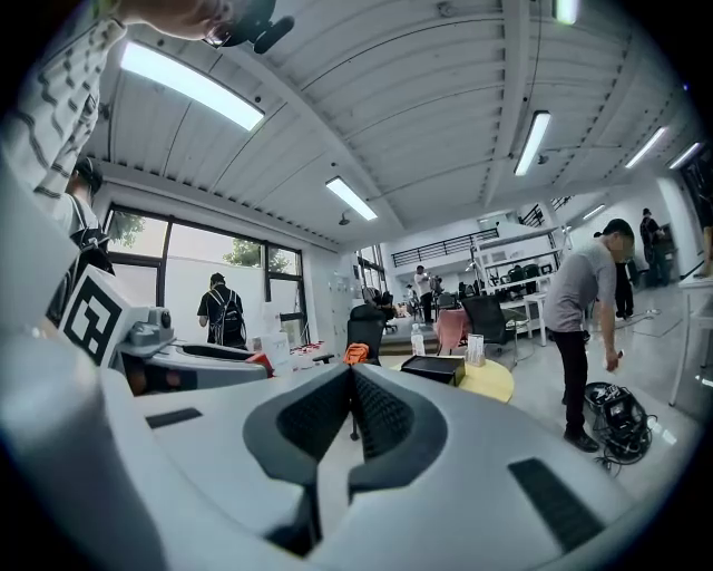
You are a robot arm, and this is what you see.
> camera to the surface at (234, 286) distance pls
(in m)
2.487 meters
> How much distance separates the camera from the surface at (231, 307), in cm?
140.6 centimeters
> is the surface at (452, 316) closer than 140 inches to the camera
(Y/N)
Y
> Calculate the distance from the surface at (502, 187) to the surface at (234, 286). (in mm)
5367 millimeters
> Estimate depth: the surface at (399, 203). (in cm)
301.6 centimeters
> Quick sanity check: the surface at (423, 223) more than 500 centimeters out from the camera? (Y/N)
N
